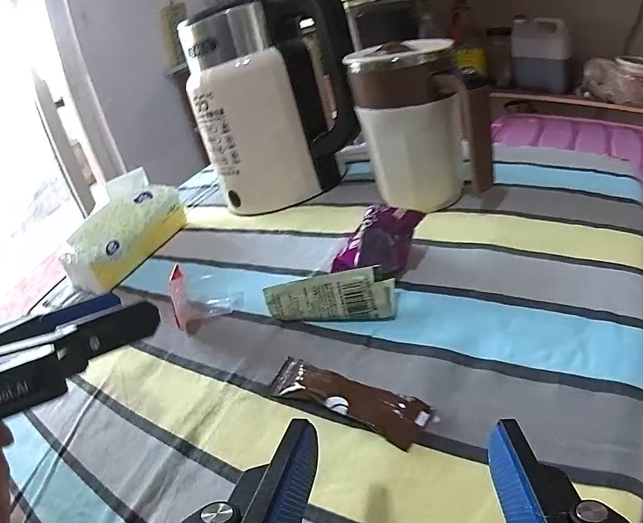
Input: Can you tell me which is farther away, the point at (594, 512) or the brown wrapper at (352, 403)?
Output: The brown wrapper at (352, 403)
Input: Compare the depth of the point at (603, 4) and the point at (381, 168). Which is farther?
Output: The point at (603, 4)
Input: Estimate the real-world distance between the brown wrapper at (352, 403) and the point at (197, 449).
Output: 3.6in
Input: Tell me if the point at (250, 312) is farther away than the point at (197, 449).
Output: Yes
